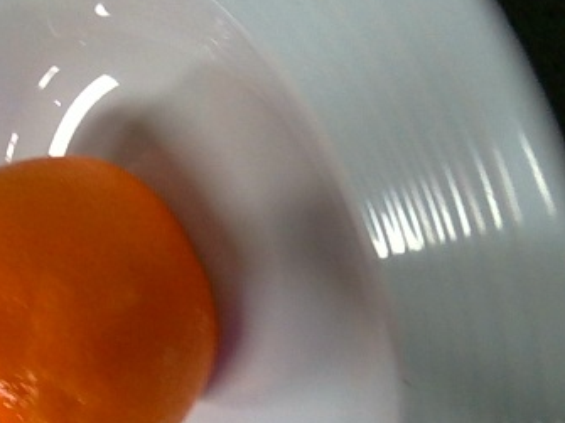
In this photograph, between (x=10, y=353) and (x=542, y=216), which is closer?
(x=542, y=216)

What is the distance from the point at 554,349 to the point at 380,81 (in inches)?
1.39

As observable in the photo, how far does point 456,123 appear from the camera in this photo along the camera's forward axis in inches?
3.00

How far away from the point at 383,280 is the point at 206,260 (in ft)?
0.23

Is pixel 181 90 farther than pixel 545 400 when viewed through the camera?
Yes

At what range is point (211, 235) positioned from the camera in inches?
5.78

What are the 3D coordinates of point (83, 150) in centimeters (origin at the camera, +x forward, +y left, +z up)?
(16.6, 5.0, 1.5)

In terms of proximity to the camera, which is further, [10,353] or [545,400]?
[10,353]

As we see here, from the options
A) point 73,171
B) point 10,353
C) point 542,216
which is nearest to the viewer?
point 542,216

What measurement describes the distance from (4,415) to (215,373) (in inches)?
2.05

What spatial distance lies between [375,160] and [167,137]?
74mm

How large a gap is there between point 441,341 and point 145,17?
0.08 m

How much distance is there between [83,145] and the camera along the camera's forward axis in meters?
0.17

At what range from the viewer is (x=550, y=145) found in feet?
0.23

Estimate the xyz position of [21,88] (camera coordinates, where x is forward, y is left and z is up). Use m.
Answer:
(0.166, 0.065, 0.031)

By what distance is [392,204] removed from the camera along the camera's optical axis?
3.30 inches

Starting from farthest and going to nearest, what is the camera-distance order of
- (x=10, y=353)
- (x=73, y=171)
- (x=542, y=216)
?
1. (x=73, y=171)
2. (x=10, y=353)
3. (x=542, y=216)

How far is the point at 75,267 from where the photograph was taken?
0.12 m

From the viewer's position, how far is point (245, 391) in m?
0.15

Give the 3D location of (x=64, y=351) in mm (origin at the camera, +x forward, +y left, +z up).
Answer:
(117, 40, -25)

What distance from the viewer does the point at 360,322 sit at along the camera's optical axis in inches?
4.86

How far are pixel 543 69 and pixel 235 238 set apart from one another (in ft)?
0.22

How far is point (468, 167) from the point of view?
0.251 feet
